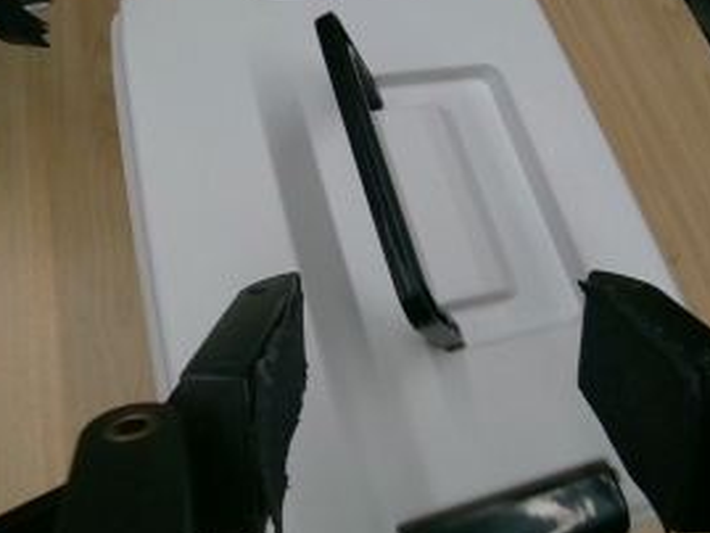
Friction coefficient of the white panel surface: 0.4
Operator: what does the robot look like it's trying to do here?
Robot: It looks like the gripper is moving in to grab the black handle on the white box-like object.
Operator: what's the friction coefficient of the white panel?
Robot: It's 0.4
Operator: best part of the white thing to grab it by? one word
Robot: Handle
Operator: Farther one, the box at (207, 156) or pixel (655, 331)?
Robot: the box at (207, 156)
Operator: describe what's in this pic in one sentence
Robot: A wrist-camera view of two dark gripper fingers open over a white box-like object with a black handle, resting on a light wood-grain surface.
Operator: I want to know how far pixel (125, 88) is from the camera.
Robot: 21.2 cm
